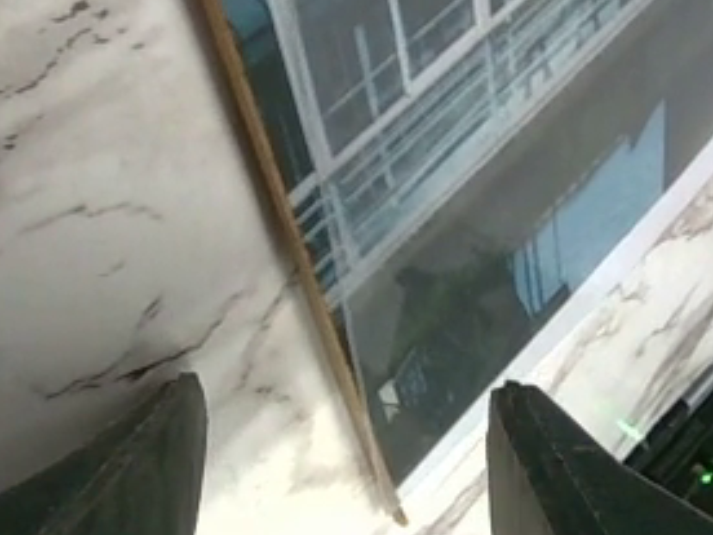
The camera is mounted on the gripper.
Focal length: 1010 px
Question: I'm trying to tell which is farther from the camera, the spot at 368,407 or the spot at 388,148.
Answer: spot at 368,407

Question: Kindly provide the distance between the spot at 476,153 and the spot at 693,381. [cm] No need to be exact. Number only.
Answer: 24

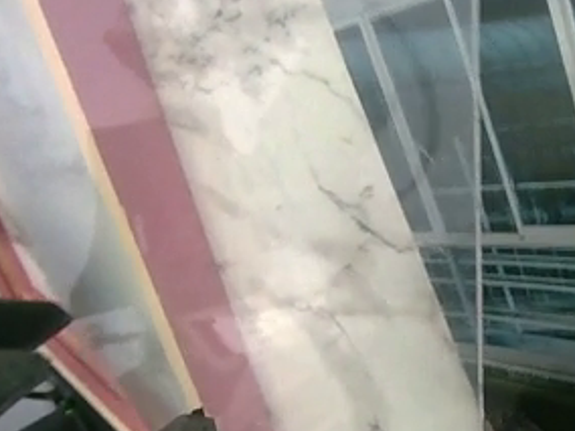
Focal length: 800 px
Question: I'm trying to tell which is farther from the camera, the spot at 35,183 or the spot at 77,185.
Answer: spot at 35,183

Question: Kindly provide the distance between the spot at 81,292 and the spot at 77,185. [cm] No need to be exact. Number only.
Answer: 11

